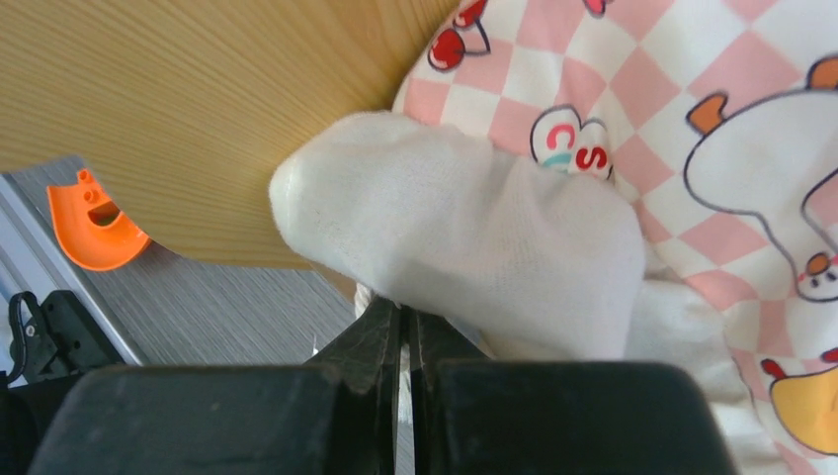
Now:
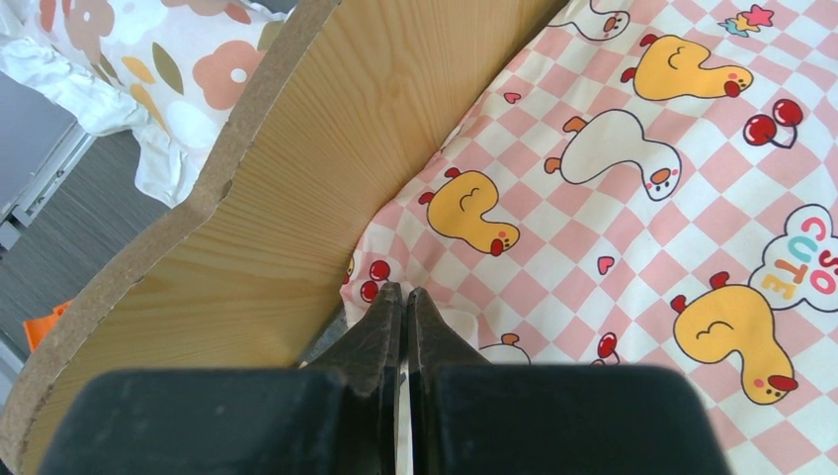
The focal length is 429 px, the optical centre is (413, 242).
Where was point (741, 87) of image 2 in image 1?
out of view
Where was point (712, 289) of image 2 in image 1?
out of view
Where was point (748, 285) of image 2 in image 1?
out of view
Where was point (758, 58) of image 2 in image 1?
out of view
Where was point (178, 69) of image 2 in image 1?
out of view
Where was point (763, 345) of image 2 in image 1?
out of view
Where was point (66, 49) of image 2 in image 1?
out of view
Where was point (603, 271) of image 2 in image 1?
out of view
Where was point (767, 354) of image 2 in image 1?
out of view
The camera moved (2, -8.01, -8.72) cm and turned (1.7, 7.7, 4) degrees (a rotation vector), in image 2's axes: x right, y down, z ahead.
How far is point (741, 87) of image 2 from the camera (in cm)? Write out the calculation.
Match in image 1: out of view, so can't triangulate
Estimated depth ≈ 18.6 cm
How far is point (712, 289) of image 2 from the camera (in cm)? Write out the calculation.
Match in image 1: out of view, so can't triangulate
Estimated depth ≈ 18.5 cm
